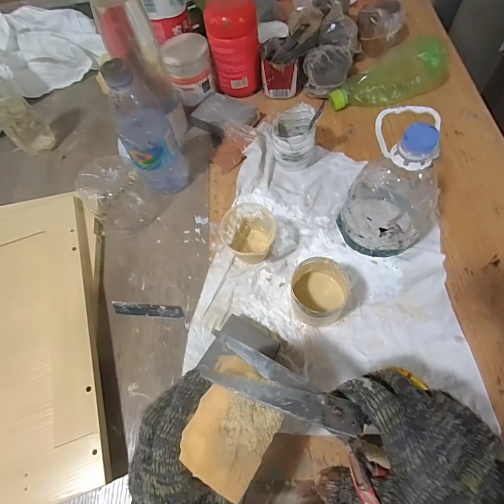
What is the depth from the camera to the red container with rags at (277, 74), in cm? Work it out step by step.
Opposite edges: (279, 37), (281, 99)
Physical size across the view ≈ 11.1 cm
Size in the image = √((281 - 279)² + (99 - 37)²) = 62 px
Focal length ≈ 320 px
Depth = focal length × physical size / size in the image = 320 × 11.1 / 62 = 57.3 cm
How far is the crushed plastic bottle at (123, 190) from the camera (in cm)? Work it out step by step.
Opposite edges: (90, 162), (144, 227)
Physical size across the view ≈ 12.2 cm
Size in the image = √((144 - 90)² + (227 - 162)²) = 85 px
Depth = focal length × physical size / size in the image = 320 × 12.2 / 85 = 45.9 cm
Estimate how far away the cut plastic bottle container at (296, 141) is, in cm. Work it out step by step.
Opposite edges: (296, 104), (295, 170)
Physical size across the view ≈ 9.9 cm
Size in the image = √((296 - 295)² + (170 - 104)²) = 66 px
Depth = focal length × physical size / size in the image = 320 × 9.9 / 66 = 48.0 cm
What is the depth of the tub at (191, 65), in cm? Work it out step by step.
Opposite edges: (174, 36), (197, 105)
Physical size across the view ≈ 12.5 cm
Size in the image = √((197 - 174)² + (105 - 36)²) = 73 px
Depth = focal length × physical size / size in the image = 320 × 12.5 / 73 = 54.8 cm
